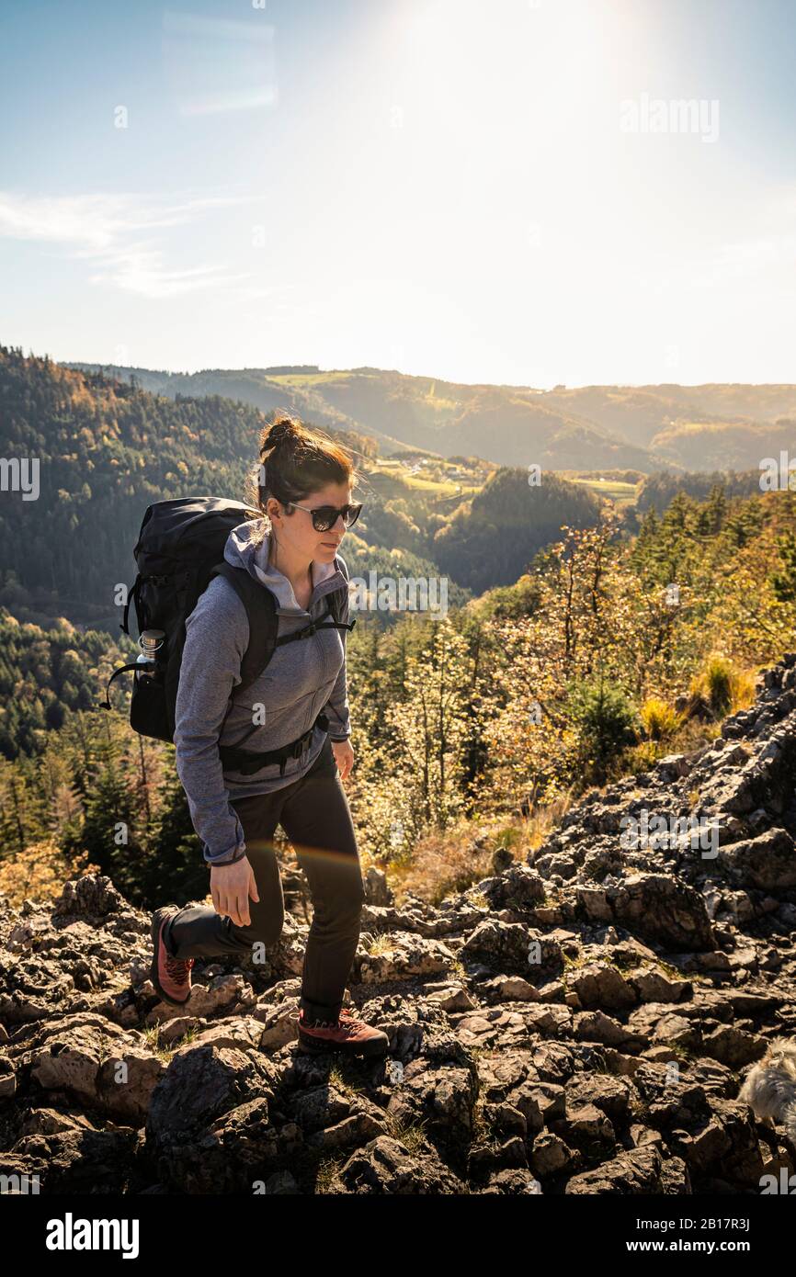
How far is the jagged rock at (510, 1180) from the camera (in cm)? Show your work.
Edges: (479, 1189), (542, 1189)
True size ≈ 26.4 cm
Size in pixels = 542 - 479 = 63 px
Focal length ≈ 670 px
Depth = focal length * true size / size in pixels = 670 * 26.4 / 63 = 280.8 cm
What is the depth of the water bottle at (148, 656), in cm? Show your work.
Edges: (153, 629), (148, 676)
True size ≈ 21.0 cm
Size in pixels = sqrt((153 - 148)^2 + (676 - 629)^2) = 47 px
Depth = focal length * true size / size in pixels = 670 * 21.0 / 47 = 299.4 cm
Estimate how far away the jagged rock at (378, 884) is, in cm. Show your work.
Edges: (374, 866), (374, 906)
True size ≈ 36.6 cm
Size in pixels = 906 - 866 = 40 px
Depth = focal length * true size / size in pixels = 670 * 36.6 / 40 = 613.0 cm
